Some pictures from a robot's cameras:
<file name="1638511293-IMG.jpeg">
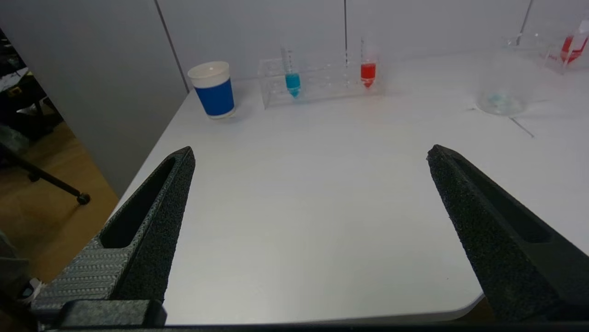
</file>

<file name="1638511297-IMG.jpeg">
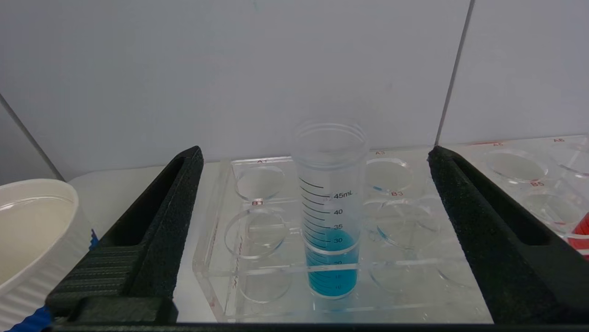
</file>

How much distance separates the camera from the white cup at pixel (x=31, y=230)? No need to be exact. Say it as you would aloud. seven inches
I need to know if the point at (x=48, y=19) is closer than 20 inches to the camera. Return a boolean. true
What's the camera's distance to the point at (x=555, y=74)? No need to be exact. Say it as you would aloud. eleven inches
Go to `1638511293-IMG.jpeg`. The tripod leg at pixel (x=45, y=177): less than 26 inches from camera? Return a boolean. false
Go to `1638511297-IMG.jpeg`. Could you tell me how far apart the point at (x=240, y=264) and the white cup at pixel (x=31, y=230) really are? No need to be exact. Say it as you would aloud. five inches
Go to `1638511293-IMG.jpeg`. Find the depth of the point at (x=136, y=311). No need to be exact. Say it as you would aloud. two inches
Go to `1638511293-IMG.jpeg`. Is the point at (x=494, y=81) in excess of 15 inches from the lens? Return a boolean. true
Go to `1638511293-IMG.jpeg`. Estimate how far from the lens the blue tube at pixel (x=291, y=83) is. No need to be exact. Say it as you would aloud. twenty-three inches
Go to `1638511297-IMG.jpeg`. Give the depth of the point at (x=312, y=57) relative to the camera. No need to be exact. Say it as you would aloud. ten inches
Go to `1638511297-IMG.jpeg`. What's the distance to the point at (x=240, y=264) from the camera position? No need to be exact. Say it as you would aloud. nine inches
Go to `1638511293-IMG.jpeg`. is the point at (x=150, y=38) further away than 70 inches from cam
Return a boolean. false
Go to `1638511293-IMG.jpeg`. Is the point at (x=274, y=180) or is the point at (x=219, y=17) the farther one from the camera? the point at (x=219, y=17)
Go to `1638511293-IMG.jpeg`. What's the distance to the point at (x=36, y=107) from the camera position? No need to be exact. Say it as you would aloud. ninety-eight inches
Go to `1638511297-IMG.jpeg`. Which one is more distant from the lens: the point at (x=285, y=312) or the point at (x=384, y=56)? the point at (x=384, y=56)
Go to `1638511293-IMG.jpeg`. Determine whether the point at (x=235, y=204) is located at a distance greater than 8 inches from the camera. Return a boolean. true
